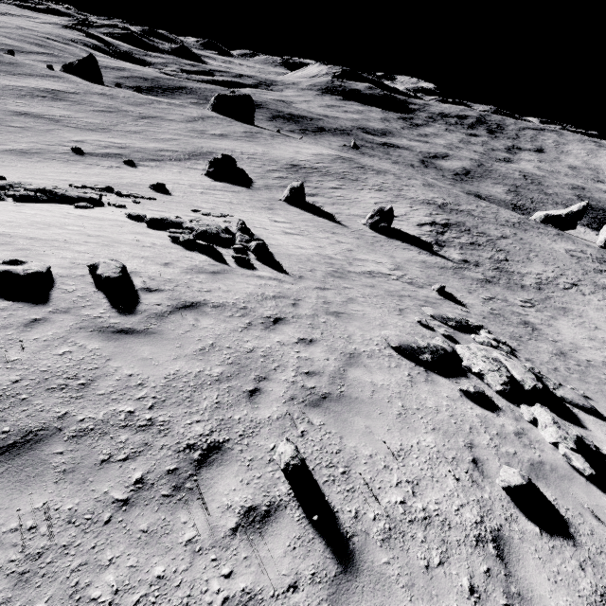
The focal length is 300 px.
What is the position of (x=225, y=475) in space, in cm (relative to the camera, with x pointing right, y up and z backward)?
(-102, -229, -401)

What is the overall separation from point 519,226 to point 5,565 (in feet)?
172

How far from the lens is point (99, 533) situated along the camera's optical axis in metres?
3.12

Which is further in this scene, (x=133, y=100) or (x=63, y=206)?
(x=133, y=100)

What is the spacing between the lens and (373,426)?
18.1ft

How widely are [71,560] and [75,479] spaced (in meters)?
0.82

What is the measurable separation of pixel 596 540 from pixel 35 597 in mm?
7161

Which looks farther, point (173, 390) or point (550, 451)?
point (550, 451)

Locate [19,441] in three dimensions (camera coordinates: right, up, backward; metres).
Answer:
(-3.39, -1.66, -3.62)

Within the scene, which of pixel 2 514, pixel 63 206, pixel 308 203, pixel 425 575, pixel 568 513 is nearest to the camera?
pixel 2 514

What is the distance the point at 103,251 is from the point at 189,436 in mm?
7042

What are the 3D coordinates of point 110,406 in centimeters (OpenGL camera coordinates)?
(-278, -149, -437)

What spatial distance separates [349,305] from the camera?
35.1 feet

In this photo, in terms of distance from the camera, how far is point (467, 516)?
171 inches

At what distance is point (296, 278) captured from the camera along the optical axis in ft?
38.0

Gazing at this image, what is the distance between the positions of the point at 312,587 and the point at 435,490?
7.78 ft

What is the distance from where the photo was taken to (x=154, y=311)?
6781 mm

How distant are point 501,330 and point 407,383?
31.5 ft

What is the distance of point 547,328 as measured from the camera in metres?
16.8

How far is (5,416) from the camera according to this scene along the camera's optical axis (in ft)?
12.5

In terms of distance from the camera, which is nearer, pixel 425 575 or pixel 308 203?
pixel 425 575

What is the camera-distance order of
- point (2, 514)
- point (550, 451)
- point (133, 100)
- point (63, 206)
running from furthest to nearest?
point (133, 100) → point (63, 206) → point (550, 451) → point (2, 514)

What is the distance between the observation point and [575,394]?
905cm
